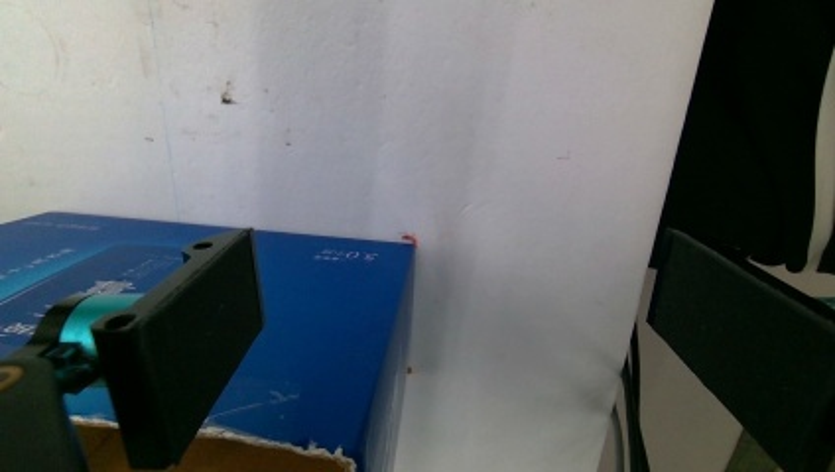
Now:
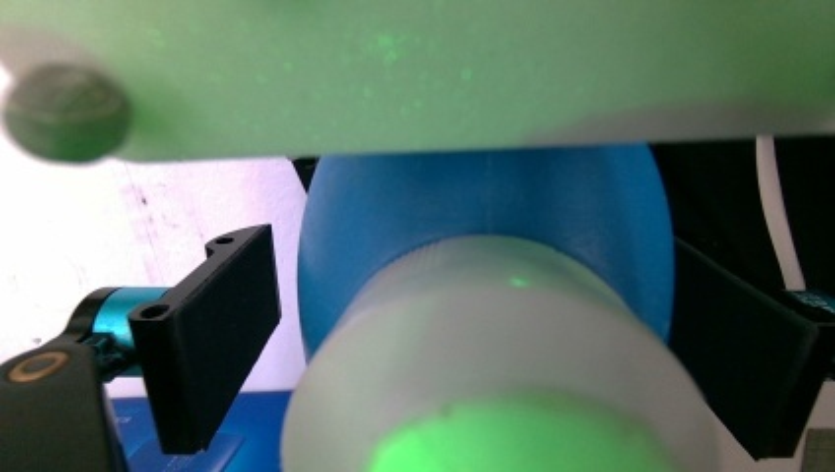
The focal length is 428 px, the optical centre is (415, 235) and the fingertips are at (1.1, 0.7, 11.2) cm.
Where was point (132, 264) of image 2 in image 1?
[126, 47]
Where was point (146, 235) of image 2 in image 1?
[148, 12]
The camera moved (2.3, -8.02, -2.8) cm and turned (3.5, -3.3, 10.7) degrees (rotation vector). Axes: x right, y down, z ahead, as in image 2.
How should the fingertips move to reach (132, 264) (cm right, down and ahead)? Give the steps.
Match in image 1: (126, 47)
Lens distortion: small
Corrected for the turn = (126, 47) rotated by (-3.5, 3.3, -10.7) degrees = (140, 134)
Disparity in y = 134 - 264 = -130 px
Pixels from centre = 134 - 235 = -101 px
Depth = (focal length * move down - pixels from centre * move ahead) / disparity = (428 * (-8.02) - (-101) * (-2.8)) / (-130) = (-3432.56 - 282.8) / (-130) = -3715.36 / (-130) = 28.6 cm
Right of the camera: about -19.1 cm
Down from the camera: about 2.0 cm
From the fingertips = (right, down, depth) - fingertips = (-19.1, 2.0, 28.6) - (1.1, 0.7, 11.2) = (-20.2, 1.3, 17.4) cm
Between the fingers? no
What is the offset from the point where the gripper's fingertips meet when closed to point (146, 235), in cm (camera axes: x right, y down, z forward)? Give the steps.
Match in image 1: (148, 12)
Lens distortion: small
Corrected for the turn = (148, 12) rotated by (-3.5, 3.3, -10.7) degrees = (155, 99)
Disparity in y = 99 - 235 = -136 px
Pixels from centre = 99 - 235 = -136 px
Depth = (focal length * move down - pixels from centre * move ahead) / disparity = (428 * (-8.02) - (-136) * (-2.8)) / (-136) = (-3432.56 - 380.8) / (-136) = -3813.36 / (-136) = 28.0 cm
Right of the camera: about -17.8 cm
Down from the camera: about 0.0 cm
From the fingertips = (right, down, depth) - fingertips = (-17.8, 0.0, 28.0) - (1.1, 0.7, 11.2) = (-18.9, -0.7, 16.8) cm
Between the fingers? no
